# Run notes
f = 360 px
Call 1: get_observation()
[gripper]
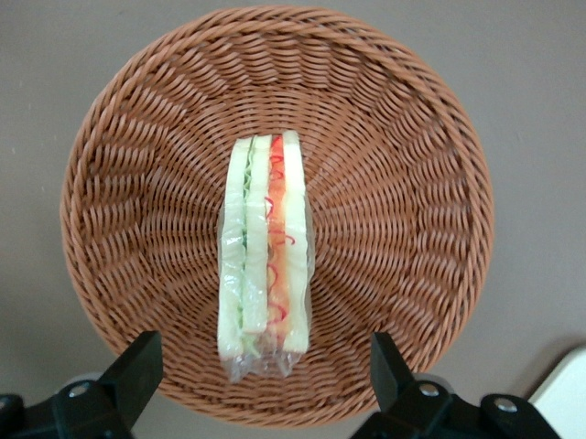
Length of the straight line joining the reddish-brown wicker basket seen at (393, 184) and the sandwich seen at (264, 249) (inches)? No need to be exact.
roughly 5 in
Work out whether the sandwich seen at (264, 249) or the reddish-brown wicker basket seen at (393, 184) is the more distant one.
the reddish-brown wicker basket
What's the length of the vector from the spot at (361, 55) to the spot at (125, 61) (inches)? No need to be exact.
roughly 7 in
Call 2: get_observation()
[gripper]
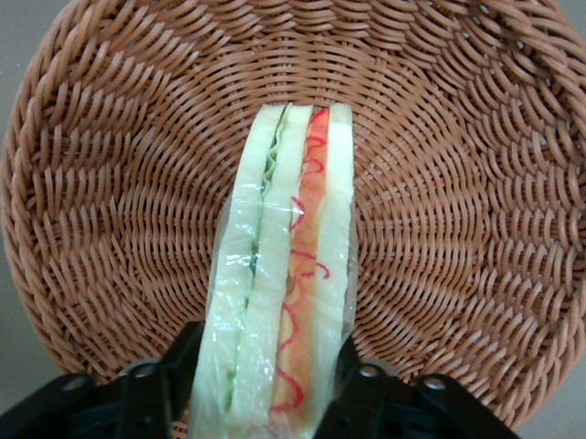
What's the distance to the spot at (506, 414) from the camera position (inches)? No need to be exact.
roughly 7 in
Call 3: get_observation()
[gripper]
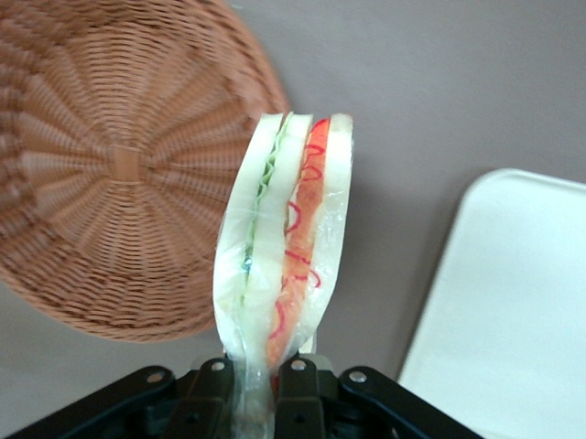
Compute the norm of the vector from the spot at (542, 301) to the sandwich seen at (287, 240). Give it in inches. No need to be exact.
roughly 11 in
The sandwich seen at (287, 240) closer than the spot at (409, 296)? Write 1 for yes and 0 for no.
1
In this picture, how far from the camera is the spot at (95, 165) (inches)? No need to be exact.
roughly 12 in
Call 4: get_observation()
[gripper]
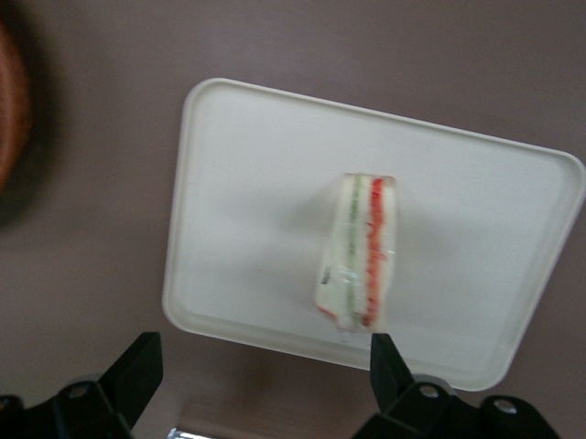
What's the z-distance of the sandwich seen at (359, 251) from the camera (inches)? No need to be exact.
roughly 11 in
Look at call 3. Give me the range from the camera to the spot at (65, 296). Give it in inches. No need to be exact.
roughly 12 in
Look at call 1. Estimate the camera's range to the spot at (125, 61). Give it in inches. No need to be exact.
roughly 11 in
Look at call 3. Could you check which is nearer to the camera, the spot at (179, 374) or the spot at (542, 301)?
the spot at (542, 301)
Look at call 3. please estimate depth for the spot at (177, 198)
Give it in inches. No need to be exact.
roughly 12 in
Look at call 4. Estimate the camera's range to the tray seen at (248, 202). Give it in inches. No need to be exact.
roughly 14 in
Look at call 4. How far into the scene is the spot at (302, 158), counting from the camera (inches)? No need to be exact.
roughly 13 in
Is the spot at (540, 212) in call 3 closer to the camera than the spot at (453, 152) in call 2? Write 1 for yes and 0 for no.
0
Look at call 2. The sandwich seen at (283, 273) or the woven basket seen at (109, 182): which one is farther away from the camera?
the woven basket
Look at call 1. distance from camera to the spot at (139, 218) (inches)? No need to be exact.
roughly 11 in
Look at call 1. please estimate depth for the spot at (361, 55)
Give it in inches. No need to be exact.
roughly 9 in
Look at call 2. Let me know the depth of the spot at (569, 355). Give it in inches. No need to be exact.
roughly 7 in
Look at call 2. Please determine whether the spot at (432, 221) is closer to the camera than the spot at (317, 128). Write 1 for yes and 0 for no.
0
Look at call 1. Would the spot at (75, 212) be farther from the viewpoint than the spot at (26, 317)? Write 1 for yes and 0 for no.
0
